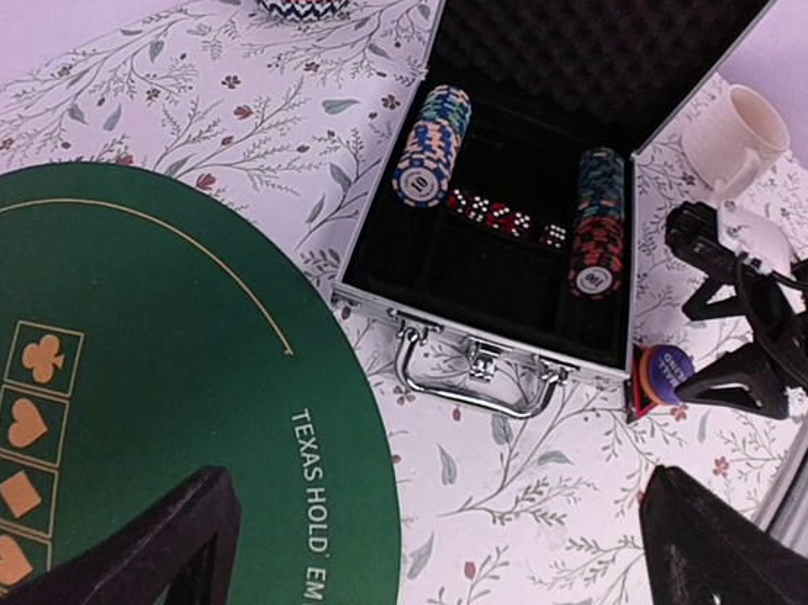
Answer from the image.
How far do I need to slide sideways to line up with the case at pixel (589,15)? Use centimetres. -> right: 10.7 centimetres
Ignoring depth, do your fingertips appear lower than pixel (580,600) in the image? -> no
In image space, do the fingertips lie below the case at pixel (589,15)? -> yes
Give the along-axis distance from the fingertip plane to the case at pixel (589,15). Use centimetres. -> 29.7 centimetres
